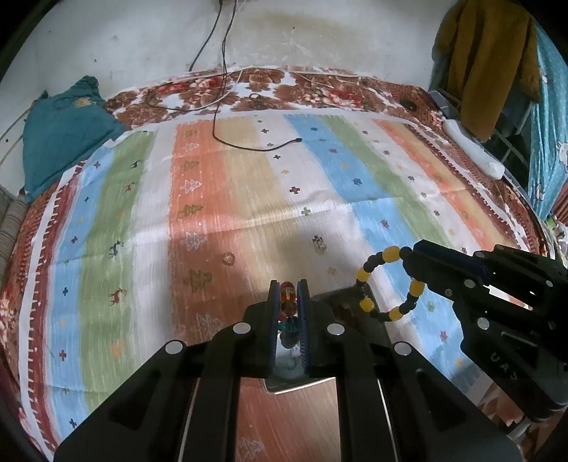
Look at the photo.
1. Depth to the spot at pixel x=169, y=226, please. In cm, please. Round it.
31
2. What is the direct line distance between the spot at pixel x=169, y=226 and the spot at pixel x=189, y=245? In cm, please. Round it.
5
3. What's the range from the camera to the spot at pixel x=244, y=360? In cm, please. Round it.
7
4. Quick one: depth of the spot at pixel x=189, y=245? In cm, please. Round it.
30
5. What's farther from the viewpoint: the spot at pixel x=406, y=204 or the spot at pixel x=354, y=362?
spot at pixel x=406, y=204
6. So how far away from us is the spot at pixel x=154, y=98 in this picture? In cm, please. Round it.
57
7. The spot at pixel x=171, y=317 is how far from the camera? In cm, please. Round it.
23
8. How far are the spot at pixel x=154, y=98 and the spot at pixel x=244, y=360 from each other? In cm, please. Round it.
88
